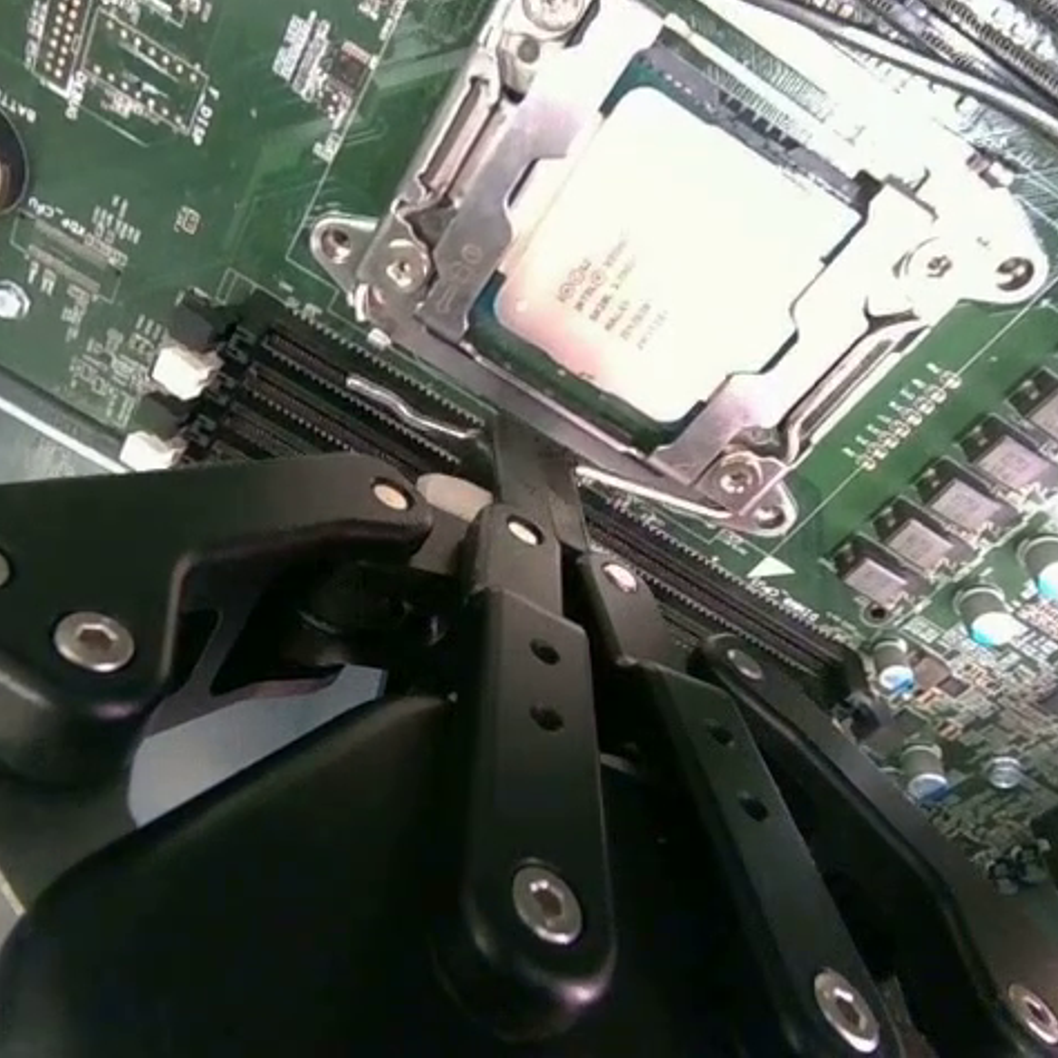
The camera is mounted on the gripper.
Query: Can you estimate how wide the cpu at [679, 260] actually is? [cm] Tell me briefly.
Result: The real-world width of the cpu at [679, 260] is close to 4.5 centimeters.
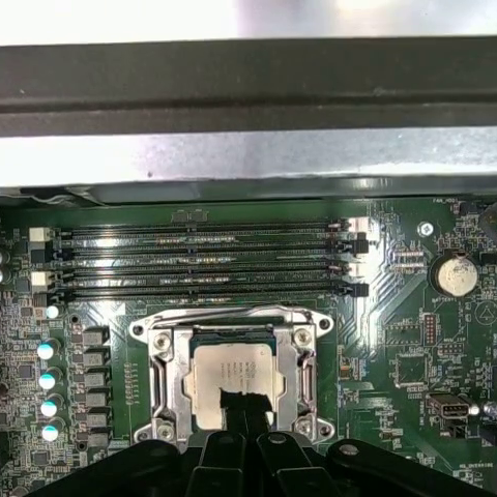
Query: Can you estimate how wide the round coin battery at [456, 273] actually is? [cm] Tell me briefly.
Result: The real-world width of the round coin battery at [456, 273] is close to 2.2 centimeters.
